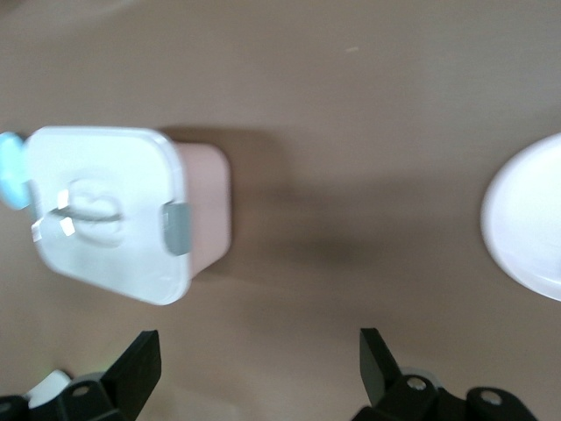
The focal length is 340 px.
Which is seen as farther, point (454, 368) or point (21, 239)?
point (21, 239)

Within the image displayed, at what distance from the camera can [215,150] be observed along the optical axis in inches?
20.56

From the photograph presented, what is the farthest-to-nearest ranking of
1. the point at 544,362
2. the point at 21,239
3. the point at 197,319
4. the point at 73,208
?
the point at 21,239 → the point at 197,319 → the point at 73,208 → the point at 544,362

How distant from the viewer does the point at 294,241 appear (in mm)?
521

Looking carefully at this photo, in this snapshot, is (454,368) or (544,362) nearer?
(544,362)

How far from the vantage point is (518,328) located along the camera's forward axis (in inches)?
15.88

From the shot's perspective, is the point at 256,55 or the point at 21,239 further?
the point at 21,239

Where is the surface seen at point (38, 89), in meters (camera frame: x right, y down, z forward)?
(-0.543, -0.271, 0.746)

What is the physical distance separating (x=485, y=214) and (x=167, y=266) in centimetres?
39.0

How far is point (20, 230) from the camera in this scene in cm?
90.7

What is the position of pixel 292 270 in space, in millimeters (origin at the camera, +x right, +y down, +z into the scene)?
(15, 92, 534)

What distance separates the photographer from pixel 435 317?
1.465 feet

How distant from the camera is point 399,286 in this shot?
18.13 inches

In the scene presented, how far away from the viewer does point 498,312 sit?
0.410 metres

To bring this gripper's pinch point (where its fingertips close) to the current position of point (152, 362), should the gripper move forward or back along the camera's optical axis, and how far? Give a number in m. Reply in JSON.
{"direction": "back", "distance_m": 0.023}

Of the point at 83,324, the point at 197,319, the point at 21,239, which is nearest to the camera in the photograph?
the point at 197,319

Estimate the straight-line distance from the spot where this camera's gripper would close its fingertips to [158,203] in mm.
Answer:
304

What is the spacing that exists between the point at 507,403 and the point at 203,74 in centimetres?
55.3

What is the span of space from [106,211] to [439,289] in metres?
0.464

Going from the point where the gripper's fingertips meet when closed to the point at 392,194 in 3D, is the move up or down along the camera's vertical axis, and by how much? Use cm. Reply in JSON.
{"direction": "up", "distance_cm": 8.3}

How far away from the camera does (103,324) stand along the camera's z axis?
2.668 ft

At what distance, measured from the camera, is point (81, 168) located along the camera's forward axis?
480 millimetres

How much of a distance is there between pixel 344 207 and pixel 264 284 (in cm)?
19.5

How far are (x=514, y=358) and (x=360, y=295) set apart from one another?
0.646ft

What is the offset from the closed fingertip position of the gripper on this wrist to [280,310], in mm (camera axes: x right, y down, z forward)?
(6, 102, 396)

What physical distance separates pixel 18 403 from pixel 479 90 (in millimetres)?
446

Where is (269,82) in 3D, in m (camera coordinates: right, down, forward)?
(-0.019, -0.187, 0.488)
